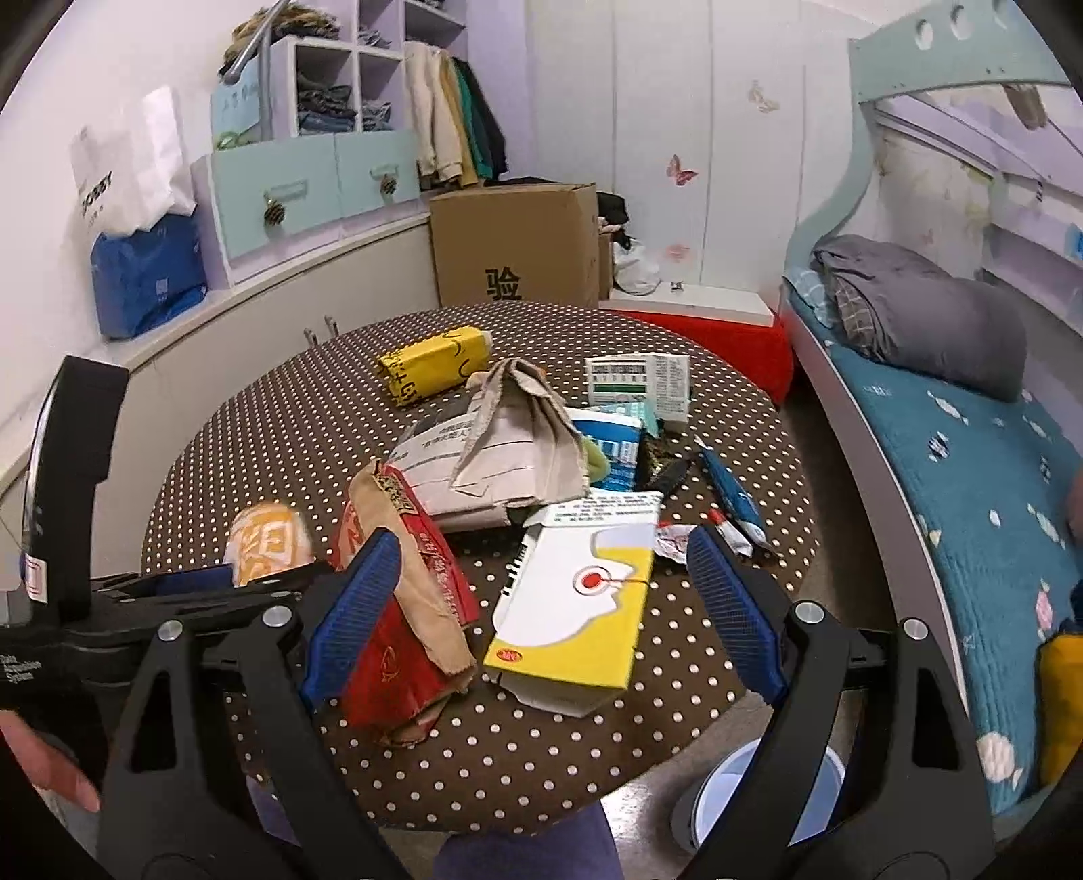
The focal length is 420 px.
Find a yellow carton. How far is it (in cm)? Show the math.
Position in the image: (433, 365)
Edge pixels: (429, 337), (449, 389)
Span in pixels = √((449 − 429)² + (389 − 337)²) = 56 px
Real span ≈ 4.9 cm
Depth = focal length × real span ÷ span in pixels = 420 × 4.9 ÷ 56 = 36.8 cm
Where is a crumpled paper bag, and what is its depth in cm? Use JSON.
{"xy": [513, 433], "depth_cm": 23.0}
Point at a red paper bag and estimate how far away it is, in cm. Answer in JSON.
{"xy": [406, 608], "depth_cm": 13.8}
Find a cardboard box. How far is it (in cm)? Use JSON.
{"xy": [513, 244], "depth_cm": 109.1}
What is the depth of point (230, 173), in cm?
54.3
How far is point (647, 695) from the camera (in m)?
0.15
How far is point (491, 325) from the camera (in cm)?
49.9
